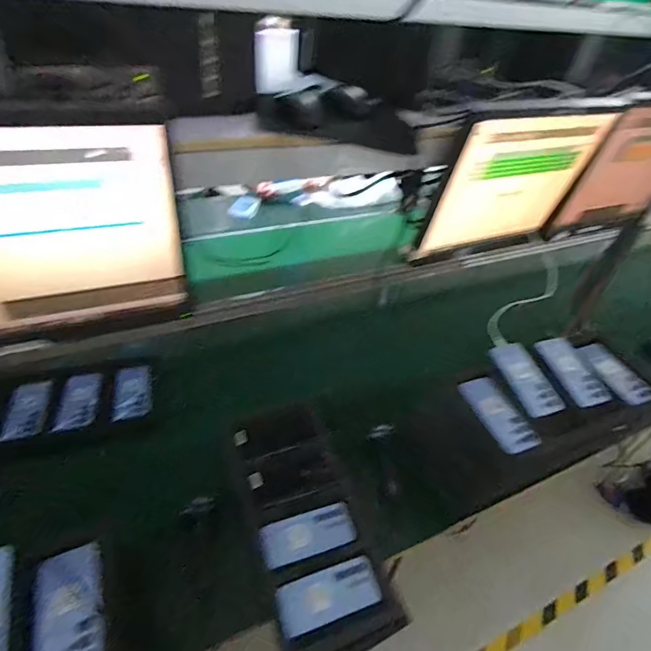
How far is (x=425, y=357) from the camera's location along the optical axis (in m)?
1.012

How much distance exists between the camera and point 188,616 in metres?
0.699

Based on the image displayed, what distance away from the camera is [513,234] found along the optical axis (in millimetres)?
911

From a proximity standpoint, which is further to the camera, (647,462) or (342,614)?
(647,462)

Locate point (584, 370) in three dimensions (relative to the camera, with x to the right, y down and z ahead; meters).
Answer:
(0.575, 0.101, 0.909)

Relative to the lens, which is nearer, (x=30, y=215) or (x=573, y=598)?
(x=30, y=215)

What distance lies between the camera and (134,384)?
1.056m

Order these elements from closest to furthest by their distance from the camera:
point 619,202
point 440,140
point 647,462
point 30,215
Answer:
point 30,215 < point 440,140 < point 619,202 < point 647,462

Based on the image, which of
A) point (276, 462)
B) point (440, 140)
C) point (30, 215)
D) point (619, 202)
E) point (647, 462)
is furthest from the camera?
point (647, 462)

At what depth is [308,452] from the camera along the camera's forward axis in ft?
2.964

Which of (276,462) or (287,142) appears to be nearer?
(287,142)

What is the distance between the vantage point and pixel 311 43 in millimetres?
829

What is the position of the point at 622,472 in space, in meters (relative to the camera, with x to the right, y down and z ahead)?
(1.250, 0.621, 1.723)

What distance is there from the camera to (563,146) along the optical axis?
0.779m

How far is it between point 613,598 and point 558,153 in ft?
5.090

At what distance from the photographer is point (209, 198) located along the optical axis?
2.033m

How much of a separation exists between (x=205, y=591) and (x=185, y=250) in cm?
99.2

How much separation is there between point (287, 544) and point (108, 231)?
25.81 inches

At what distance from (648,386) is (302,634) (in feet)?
2.850

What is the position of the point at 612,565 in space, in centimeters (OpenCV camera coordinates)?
(104.3, 87.2, 148.7)

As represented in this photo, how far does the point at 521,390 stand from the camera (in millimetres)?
846

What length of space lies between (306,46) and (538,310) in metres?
0.998

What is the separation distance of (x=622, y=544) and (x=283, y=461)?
1.450 metres
